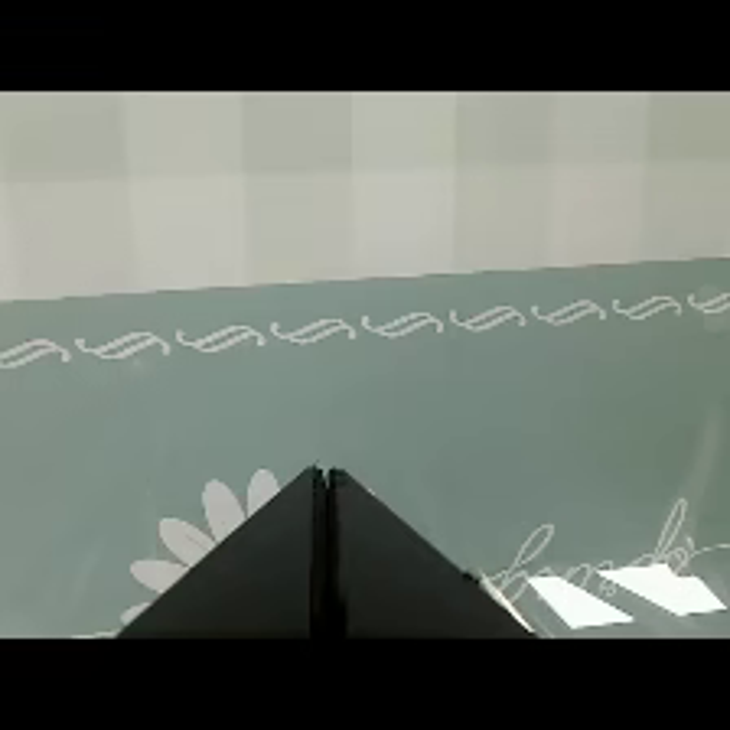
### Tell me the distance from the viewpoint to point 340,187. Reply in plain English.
About 11.2 inches.

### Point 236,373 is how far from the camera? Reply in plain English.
Roughly 11.5 inches.

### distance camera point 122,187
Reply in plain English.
About 10.6 inches.

